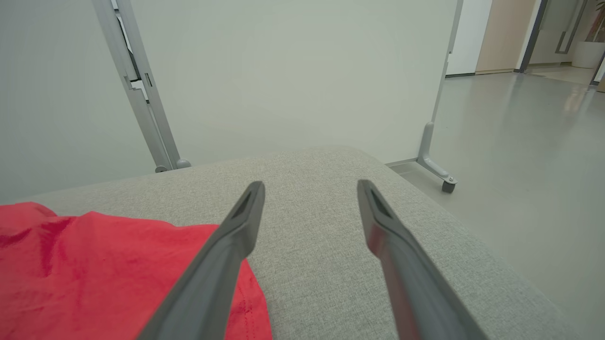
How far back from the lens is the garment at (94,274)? 0.197 metres
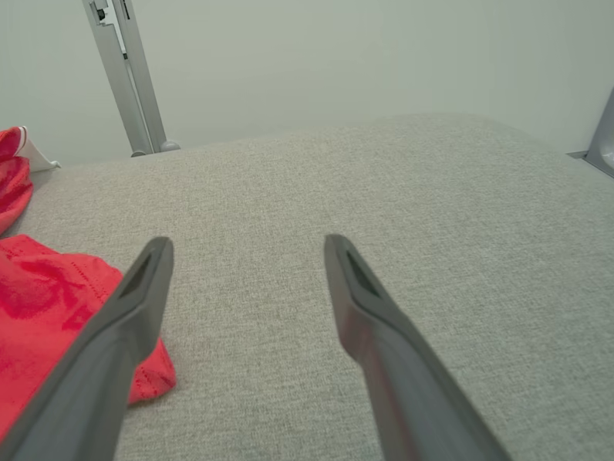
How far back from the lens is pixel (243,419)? 0.169 metres
